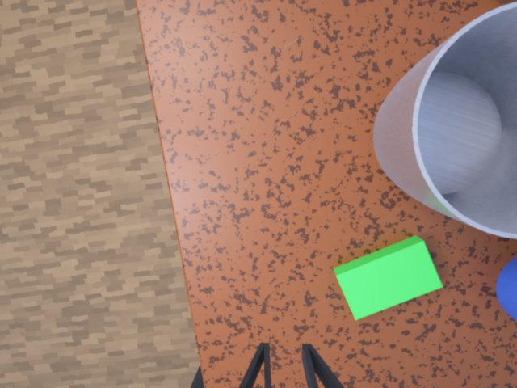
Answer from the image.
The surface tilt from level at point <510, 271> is 87°.
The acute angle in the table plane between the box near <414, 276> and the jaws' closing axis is 25°.
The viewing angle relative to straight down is 8°.
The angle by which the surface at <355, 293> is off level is 0°.
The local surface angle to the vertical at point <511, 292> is 3°.
